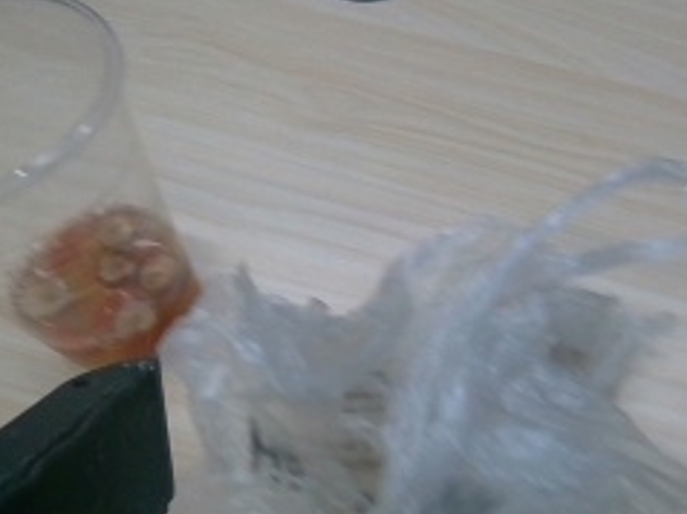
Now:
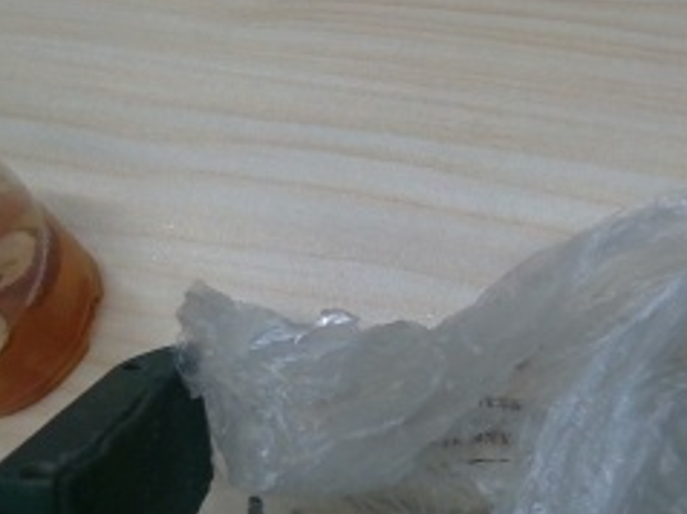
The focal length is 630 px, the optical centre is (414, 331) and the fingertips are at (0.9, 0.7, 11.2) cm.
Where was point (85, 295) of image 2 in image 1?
[192, 298]
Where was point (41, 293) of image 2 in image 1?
[178, 295]
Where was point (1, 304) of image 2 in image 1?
[152, 300]
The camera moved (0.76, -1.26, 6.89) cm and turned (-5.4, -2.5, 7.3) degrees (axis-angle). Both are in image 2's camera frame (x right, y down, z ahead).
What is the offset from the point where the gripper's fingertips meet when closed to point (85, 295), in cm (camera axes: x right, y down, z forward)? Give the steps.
In image 1: (192, 298)
Lens distortion: small
Without the rotation = (192, 298) rotated by (5.4, 2.5, -7.3) degrees = (215, 266)
Shift in x = 215 - 85 = 130 px
Pixels from centre = 215 - 414 = -199 px
Depth = (focal length * move right - pixels from centre * move ahead) / shift = (630 * 0.76 - (-199) * 6.89) / 130 = (478.8 - (-1371.11)) / 130 = 1849.91 / 130 = 14.2 cm
Right of the camera = (x - centre x) * depth / focal length = (85 - 414) * 14.2 / 630 = -7.4 cm
Down from the camera = (y - centre y) * depth / focal length = (295 - 331) * 14.2 / 630 = -0.8 cm
From the fingertips = (right, down, depth) - fingertips = (-7.4, -0.8, 14.2) - (0.9, 0.7, 11.2) = (-8.3, -1.5, 3.0) cm
Is that point where the fingertips would close? no
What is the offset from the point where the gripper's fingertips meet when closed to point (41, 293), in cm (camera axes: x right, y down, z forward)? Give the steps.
In image 1: (178, 295)
Lens distortion: small
Without the rotation = (178, 295) rotated by (5.4, 2.5, -7.3) degrees = (201, 265)
Shift in x = 201 - 41 = 160 px
Pixels from centre = 201 - 414 = -213 px
Depth = (focal length * move right - pixels from centre * move ahead) / shift = (630 * 0.76 - (-213) * 6.89) / 160 = (478.8 - (-1467.57)) / 160 = 1946.37 / 160 = 12.2 cm
Right of the camera = (x - centre x) * depth / focal length = (41 - 414) * 12.2 / 630 = -7.2 cm
Down from the camera = (y - centre y) * depth / focal length = (293 - 331) * 12.2 / 630 = -0.7 cm
From the fingertips = (right, down, depth) - fingertips = (-7.2, -0.7, 12.2) - (0.9, 0.7, 11.2) = (-8.1, -1.4, 1.0) cm
Is that point where the fingertips would close? no
